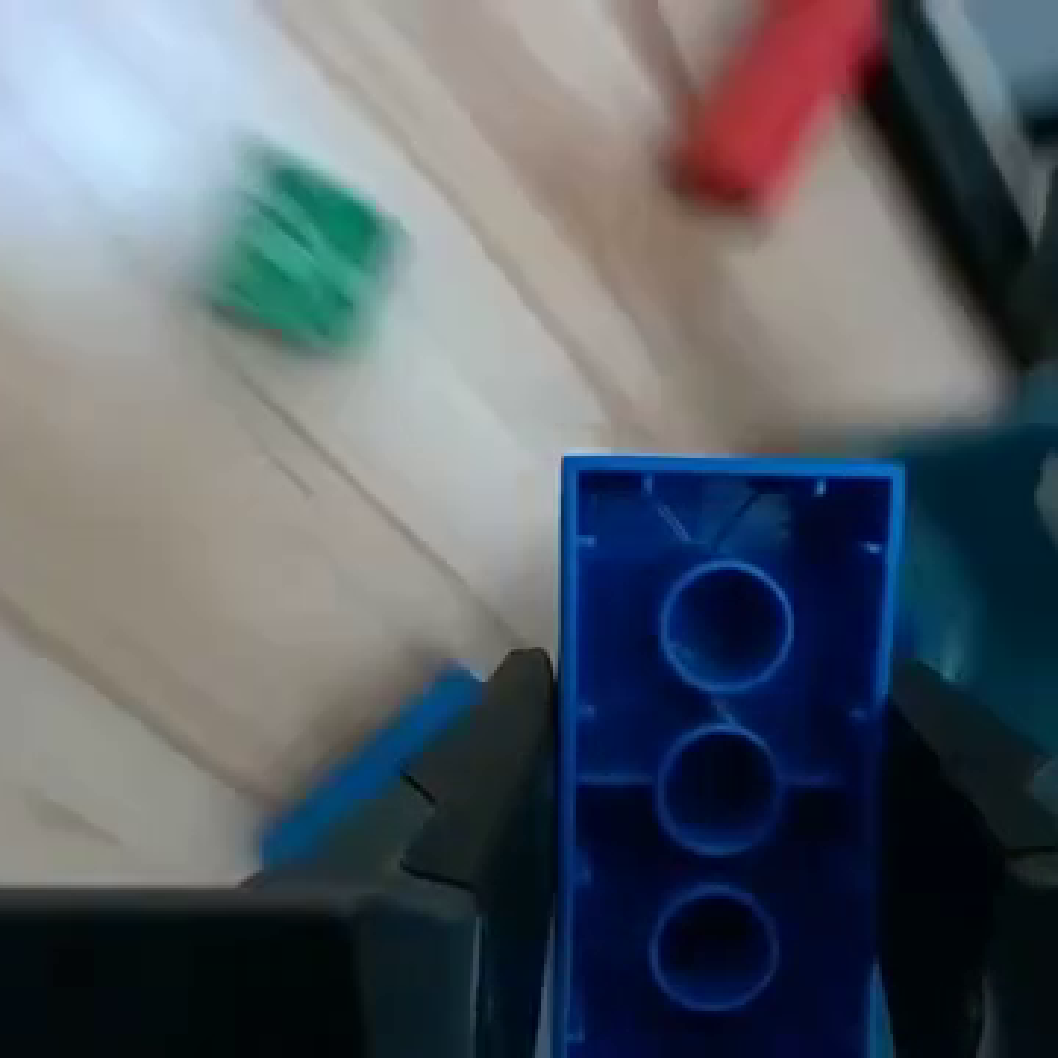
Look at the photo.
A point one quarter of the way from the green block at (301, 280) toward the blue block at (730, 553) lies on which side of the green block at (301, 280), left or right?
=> right
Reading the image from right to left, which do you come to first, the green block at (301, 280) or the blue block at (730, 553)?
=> the blue block
